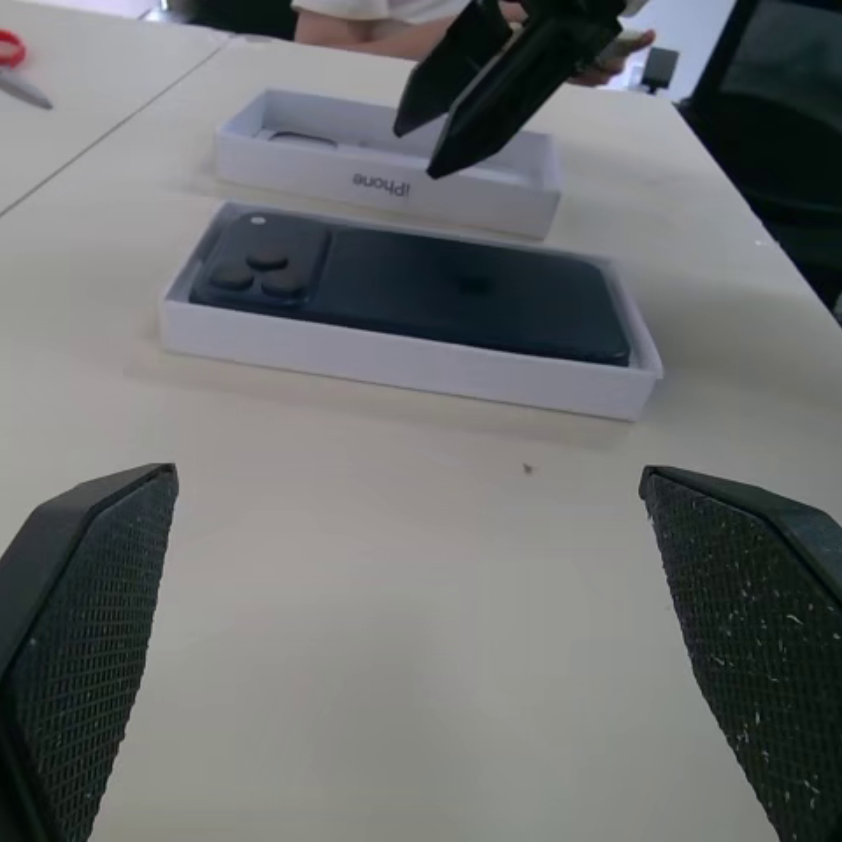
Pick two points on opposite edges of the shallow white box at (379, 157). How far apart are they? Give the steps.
Real span ≈ 18.3 cm
Edges: (219, 129), (561, 190)
Apparent span = √((561 - 219)² + (190 - 129)²) = 347 px
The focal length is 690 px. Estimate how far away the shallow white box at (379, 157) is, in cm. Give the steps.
Depth = focal length · real span / apparent span = 690 · 18.3 / 347 = 36.4 cm
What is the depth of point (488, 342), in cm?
23.8
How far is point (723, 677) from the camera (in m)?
0.081
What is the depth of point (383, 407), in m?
0.238
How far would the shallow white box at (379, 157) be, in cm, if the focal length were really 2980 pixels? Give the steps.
Depth = focal length · real span / apparent span = 2980 · 18.3 / 347 = 157.2 cm
